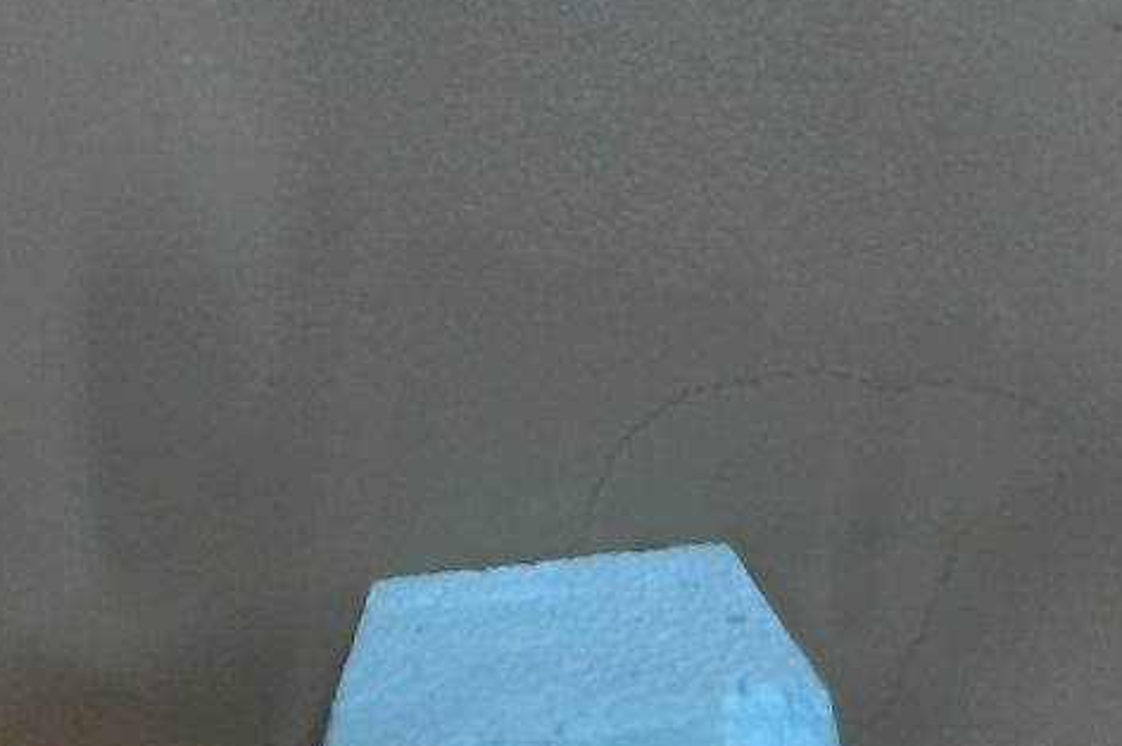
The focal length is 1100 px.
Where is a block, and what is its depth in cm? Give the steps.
Location: (602, 687)
Edge pixels: (341, 681), (821, 681)
Size in the image = 821 - 341 = 480 px
Physical size ≈ 6.2 cm
Depth = focal length × physical size / size in the image = 1100 × 6.2 / 480 = 14.2 cm
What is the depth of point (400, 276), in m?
0.181
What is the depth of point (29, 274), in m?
0.179
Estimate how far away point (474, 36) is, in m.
0.179
